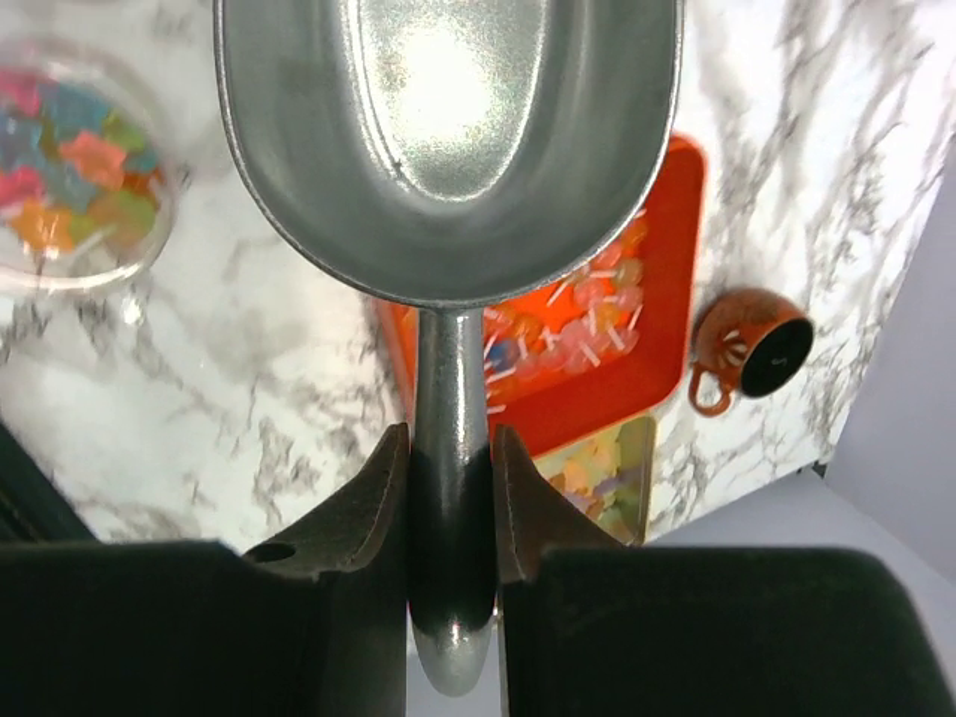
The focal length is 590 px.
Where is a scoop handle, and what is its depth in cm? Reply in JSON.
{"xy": [456, 414], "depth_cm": 11.9}
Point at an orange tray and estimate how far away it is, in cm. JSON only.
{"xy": [556, 410], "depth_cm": 41.2}
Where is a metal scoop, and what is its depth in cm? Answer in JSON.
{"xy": [445, 153], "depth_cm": 12.7}
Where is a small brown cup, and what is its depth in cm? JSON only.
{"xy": [755, 336], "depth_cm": 42.1}
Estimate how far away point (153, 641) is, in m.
0.031
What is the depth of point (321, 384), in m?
0.357
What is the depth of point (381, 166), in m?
0.123
